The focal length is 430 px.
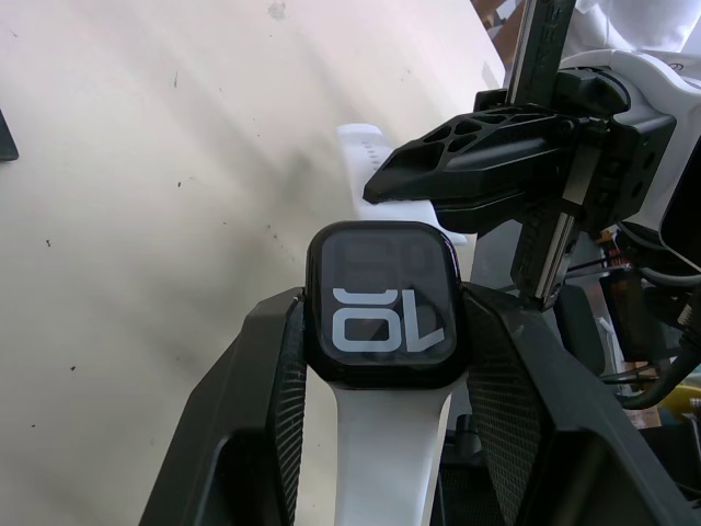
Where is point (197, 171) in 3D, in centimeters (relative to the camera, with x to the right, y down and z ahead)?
(-6.3, -3.7, 17.8)

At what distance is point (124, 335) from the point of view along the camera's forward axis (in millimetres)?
134

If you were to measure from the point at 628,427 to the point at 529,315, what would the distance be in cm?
2.4

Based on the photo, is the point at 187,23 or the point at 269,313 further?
the point at 187,23

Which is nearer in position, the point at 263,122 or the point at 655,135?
the point at 655,135

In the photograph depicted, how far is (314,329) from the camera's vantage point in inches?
3.39

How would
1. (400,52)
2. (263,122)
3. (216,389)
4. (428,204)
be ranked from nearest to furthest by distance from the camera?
(216,389) < (428,204) < (263,122) < (400,52)

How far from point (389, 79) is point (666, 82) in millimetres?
220

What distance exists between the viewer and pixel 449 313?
3.44 inches

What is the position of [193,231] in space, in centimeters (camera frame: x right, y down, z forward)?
(-6.1, -1.2, 16.6)

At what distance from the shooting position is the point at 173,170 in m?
0.170

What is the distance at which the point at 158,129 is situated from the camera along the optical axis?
0.171m

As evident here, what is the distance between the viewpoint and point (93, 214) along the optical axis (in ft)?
0.466

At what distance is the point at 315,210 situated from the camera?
22.1 cm

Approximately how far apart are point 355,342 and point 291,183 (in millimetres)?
145

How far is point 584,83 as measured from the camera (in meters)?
0.138

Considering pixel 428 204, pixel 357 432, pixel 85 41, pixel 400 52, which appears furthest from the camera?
pixel 400 52

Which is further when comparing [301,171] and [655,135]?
[301,171]

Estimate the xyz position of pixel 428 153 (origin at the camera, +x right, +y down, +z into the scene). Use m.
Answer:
(0.022, -0.031, 0.124)

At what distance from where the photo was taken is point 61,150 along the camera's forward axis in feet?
0.468

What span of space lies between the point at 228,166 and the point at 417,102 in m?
0.210

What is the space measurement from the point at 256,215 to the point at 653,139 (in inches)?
5.83

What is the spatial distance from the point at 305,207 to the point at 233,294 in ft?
0.220
